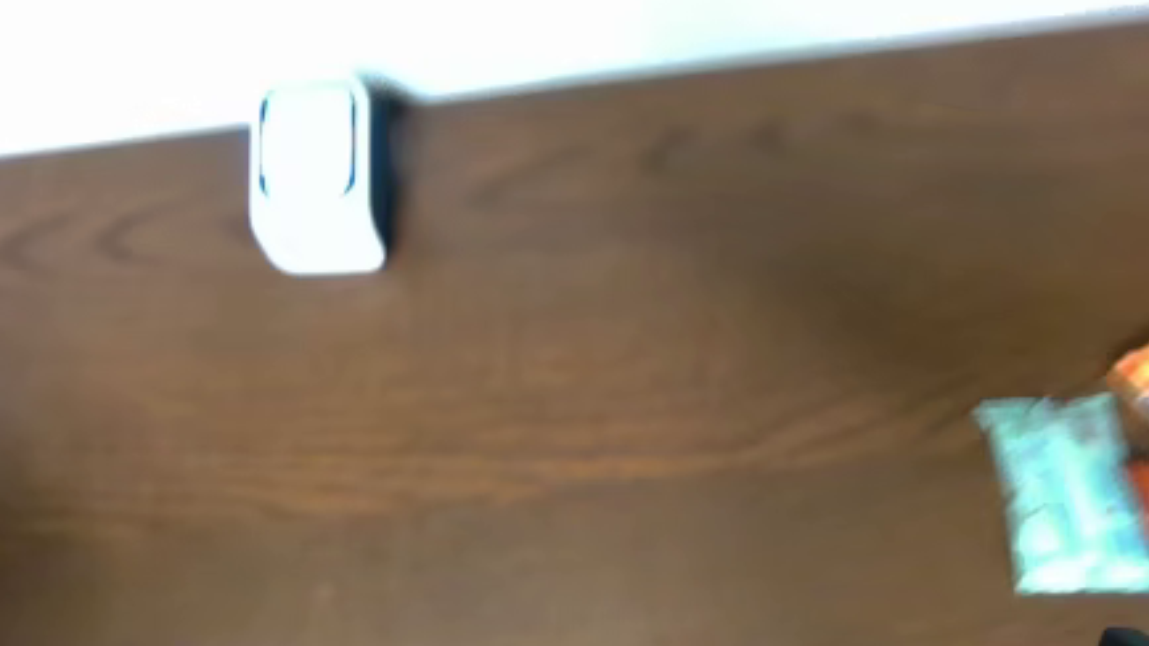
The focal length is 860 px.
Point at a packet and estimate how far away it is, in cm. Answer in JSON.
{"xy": [1084, 552], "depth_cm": 51.9}
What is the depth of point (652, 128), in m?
0.695
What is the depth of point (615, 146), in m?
0.691
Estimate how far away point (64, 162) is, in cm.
72.9
